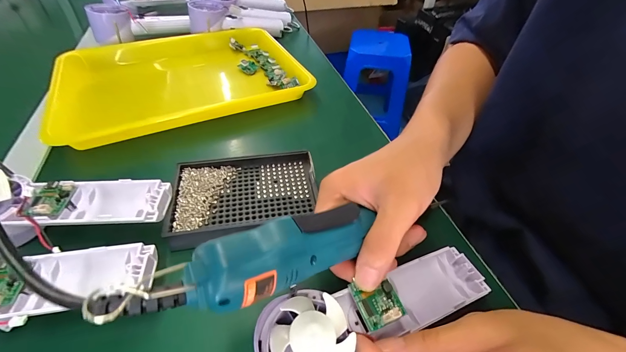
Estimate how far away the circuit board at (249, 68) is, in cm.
47.2
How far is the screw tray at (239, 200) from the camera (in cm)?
27.1
